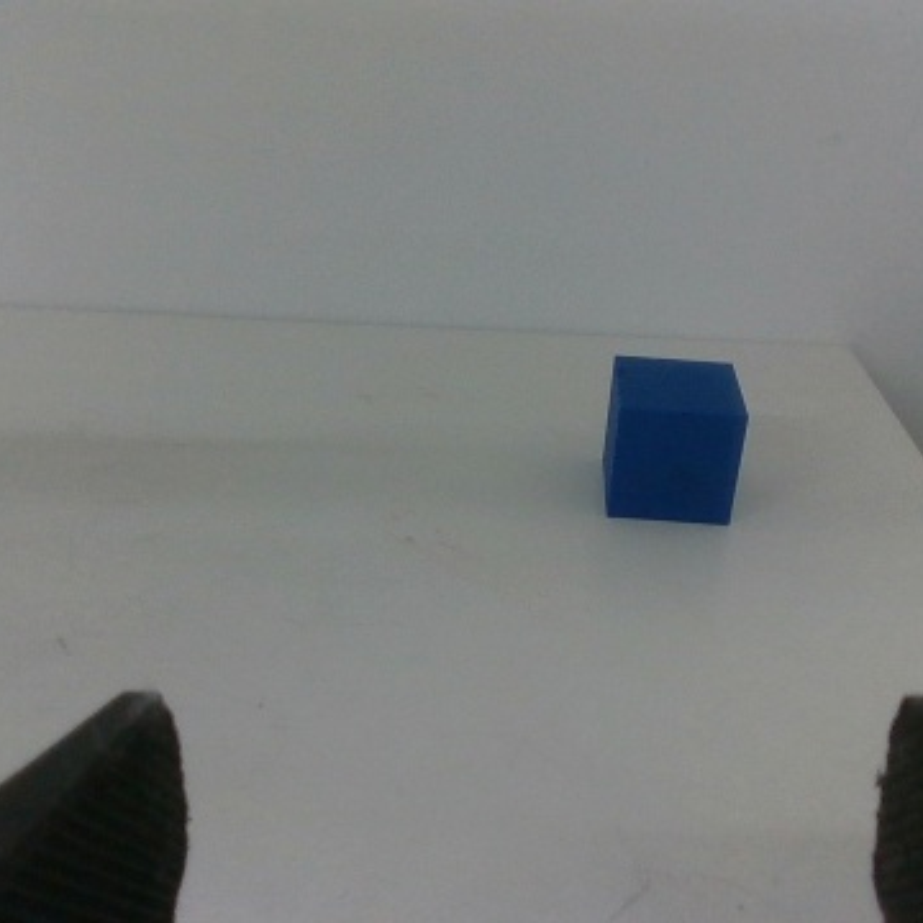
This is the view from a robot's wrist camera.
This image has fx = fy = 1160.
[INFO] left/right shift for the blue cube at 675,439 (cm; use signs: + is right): 7.1
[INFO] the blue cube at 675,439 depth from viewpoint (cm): 45.1
